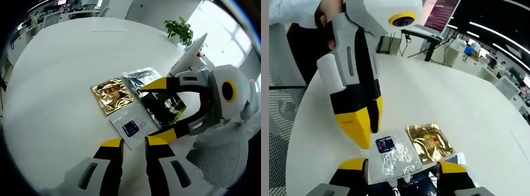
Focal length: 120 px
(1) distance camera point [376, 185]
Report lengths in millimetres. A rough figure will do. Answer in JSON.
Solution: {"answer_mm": 95}
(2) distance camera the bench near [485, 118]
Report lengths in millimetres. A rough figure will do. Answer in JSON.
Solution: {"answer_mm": 266}
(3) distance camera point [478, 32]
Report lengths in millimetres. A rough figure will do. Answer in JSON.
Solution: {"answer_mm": 3673}
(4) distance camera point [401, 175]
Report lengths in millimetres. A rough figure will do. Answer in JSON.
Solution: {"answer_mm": 112}
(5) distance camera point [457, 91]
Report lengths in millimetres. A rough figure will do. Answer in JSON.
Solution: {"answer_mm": 345}
